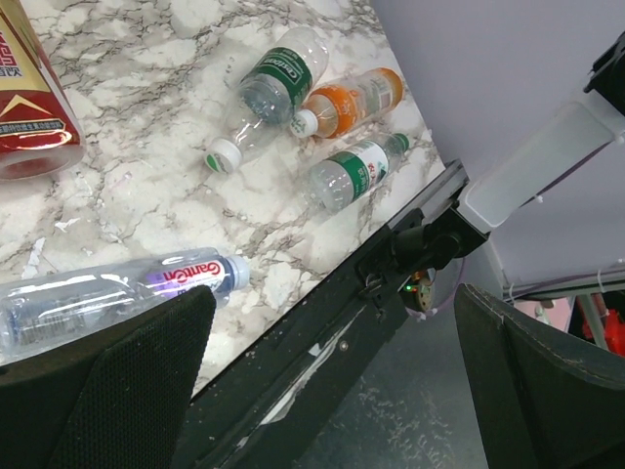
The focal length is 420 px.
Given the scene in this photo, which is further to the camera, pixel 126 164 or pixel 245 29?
pixel 245 29

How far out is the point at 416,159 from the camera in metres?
0.73

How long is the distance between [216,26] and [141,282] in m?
0.32

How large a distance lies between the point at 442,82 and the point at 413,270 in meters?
0.40

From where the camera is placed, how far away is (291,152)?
52.5cm

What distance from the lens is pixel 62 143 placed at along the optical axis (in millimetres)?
293

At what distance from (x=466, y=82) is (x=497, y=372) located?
750 mm

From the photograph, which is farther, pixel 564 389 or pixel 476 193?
pixel 476 193

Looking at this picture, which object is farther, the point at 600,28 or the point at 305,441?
the point at 600,28

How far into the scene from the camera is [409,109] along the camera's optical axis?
750 millimetres

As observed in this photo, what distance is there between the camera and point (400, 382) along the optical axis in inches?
22.19

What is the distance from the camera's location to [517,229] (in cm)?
81.6

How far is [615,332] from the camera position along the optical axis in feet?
4.07

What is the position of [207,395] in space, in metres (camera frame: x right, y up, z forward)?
(-0.093, -0.144, 0.387)

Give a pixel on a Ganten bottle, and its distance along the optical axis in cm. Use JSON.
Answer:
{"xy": [111, 298], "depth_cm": 32.9}

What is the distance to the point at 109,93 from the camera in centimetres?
39.2

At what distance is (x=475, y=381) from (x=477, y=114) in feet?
2.42

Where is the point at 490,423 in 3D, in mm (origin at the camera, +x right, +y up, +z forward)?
(48, -51, 109)
